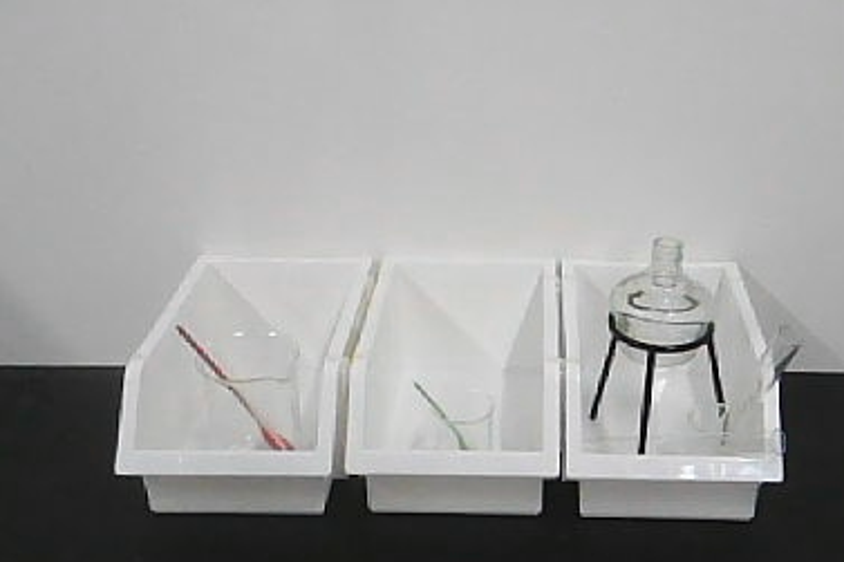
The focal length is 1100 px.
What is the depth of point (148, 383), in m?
0.81
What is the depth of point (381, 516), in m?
0.82
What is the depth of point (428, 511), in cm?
82.2
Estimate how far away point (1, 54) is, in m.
0.92
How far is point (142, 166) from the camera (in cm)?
94.3
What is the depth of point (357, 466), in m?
0.79
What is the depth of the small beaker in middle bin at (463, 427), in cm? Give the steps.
Edge pixels: (428, 427), (498, 427)
Real size ≈ 5.9 cm
Apparent size = 498 − 428 = 70 px
Distance = focal length × real size / apparent size = 1100 × 5.9 / 70 = 92.7 cm
